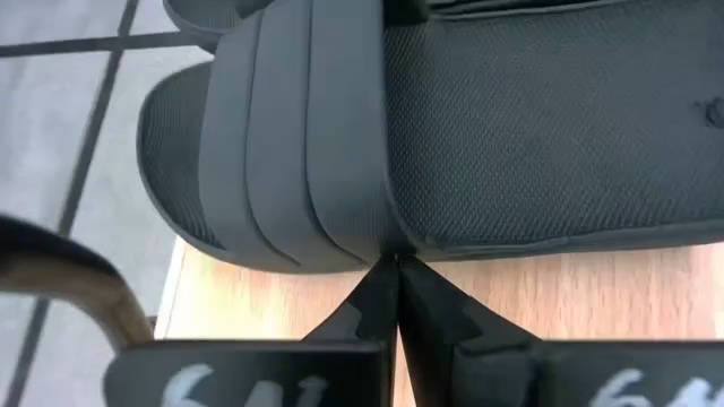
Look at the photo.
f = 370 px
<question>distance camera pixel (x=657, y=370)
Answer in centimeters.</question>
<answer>3.5 cm from the camera.</answer>
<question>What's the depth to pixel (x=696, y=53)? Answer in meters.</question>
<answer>About 0.114 m.</answer>
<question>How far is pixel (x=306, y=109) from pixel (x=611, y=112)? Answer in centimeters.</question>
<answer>The distance is about 9.2 cm.</answer>
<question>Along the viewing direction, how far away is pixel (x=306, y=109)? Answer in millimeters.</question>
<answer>That's 108 mm.</answer>
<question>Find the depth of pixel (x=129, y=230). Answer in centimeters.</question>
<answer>Around 128.4 cm.</answer>
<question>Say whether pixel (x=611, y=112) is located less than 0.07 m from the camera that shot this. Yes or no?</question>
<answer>No.</answer>
